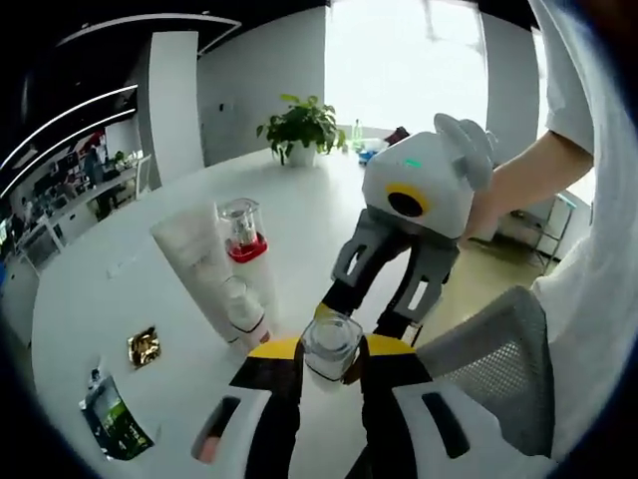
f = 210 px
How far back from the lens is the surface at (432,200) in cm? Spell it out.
eleven centimetres

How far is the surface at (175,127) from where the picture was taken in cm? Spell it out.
one hundred ninety-four centimetres

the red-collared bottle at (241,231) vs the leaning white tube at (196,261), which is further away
the red-collared bottle

